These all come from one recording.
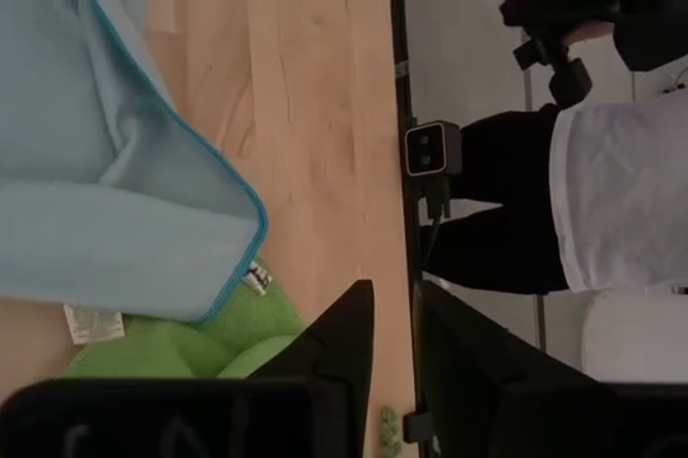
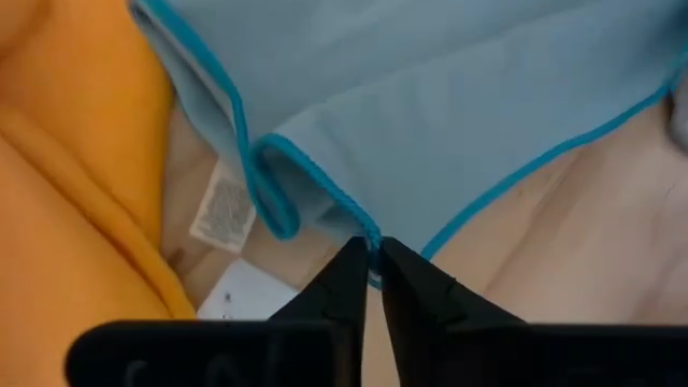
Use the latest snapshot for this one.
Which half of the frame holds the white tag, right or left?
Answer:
left
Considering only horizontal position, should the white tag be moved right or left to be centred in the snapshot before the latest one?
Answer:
right
